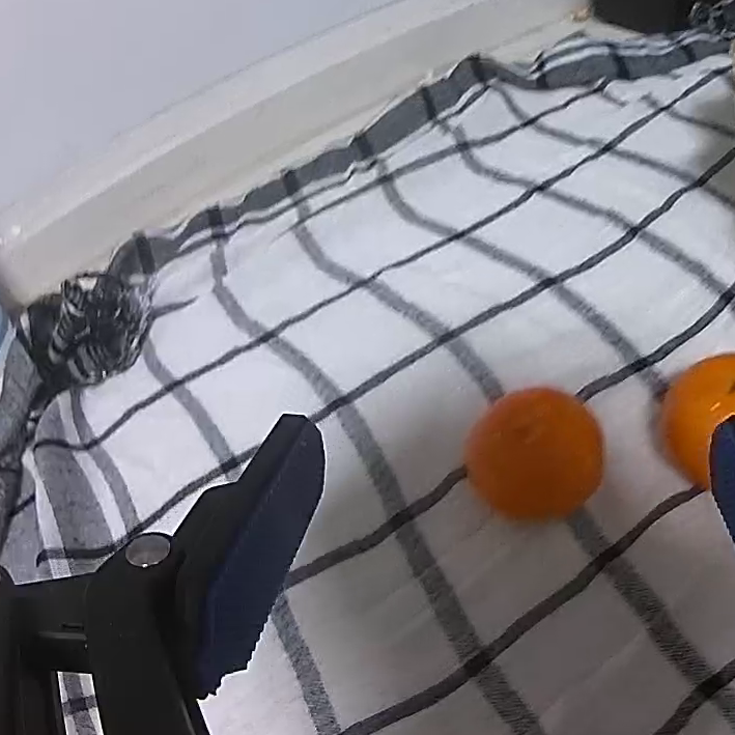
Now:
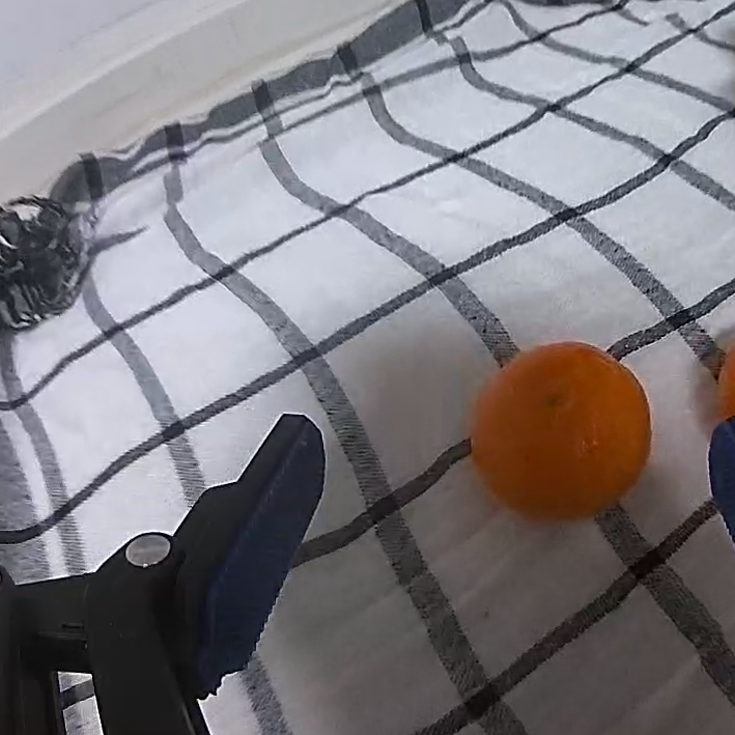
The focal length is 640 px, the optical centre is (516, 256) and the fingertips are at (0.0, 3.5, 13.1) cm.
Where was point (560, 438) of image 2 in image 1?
[530, 458]
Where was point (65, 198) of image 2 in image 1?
[122, 272]
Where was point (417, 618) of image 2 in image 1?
[427, 601]
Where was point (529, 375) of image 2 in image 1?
[507, 412]
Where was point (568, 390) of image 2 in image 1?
[536, 422]
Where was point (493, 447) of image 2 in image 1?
[481, 466]
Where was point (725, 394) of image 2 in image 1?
[666, 422]
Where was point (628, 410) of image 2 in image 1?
[585, 436]
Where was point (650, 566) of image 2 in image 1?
[609, 558]
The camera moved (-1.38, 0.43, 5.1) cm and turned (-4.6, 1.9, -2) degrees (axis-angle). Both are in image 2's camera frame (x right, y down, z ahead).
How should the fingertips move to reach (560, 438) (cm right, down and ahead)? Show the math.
Same point in image 1: (530, 458)
Lens distortion: small
Corrected for the turn = (530, 458) rotated by (4.6, -1.9, 2) degrees = (503, 403)
Shift in x = 503 - 560 = -57 px
Pixels from centre = 503 - 516 = -13 px
Depth = (focal length * move right - pixels from centre * move ahead) / shift = (640 * (-1.38) - (-13) * 5.1) / (-57) = (-883.2 - (-66.3)) / (-57) = -816.9 / (-57) = 14.3 cm
Right of the camera = (x - centre x) * depth / focal length = (560 - 516) * 14.3 / 640 = 1.0 cm
Down from the camera = (y - centre y) * depth / focal length = (438 - 256) * 14.3 / 640 = 4.1 cm
Offset = (right, down, depth) - fingertips = (1.0, 4.1, 14.3) - (0.0, 3.5, 13.1) = (1.0, 0.6, 1.2) cm
If I closed now, would that point be between the fingertips? maybe
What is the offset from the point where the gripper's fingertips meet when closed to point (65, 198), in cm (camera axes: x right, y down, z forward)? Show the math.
Same point in image 1: (122, 272)
Lens distortion: too large to triangulate
Depth: about 25.9 cm
Right of the camera: about -22.4 cm
Down from the camera: about -2.9 cm
Offset = (right, down, depth) - fingertips = (-22.4, -2.9, 25.9) - (0.0, 3.5, 13.1) = (-22.4, -6.4, 12.8) cm
If I closed now, would that point be between the fingertips? no
